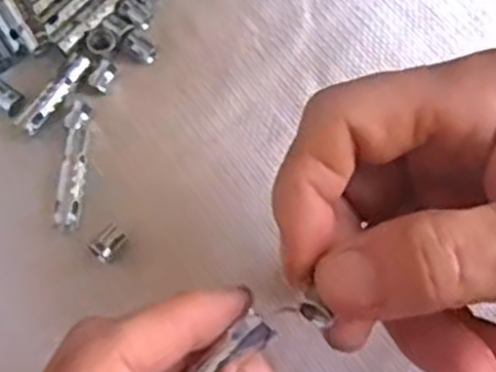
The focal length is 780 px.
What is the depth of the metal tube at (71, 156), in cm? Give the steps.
Edges: (81, 100), (66, 231)
Physical size ~ 5.0 cm
Size in pixels = sqrt((81 - 66)**2 + (231 - 100)**2) = 132 px
Distance from the camera = focal length * physical size / size in pixels = 780 * 5.0 / 132 = 29.5 cm
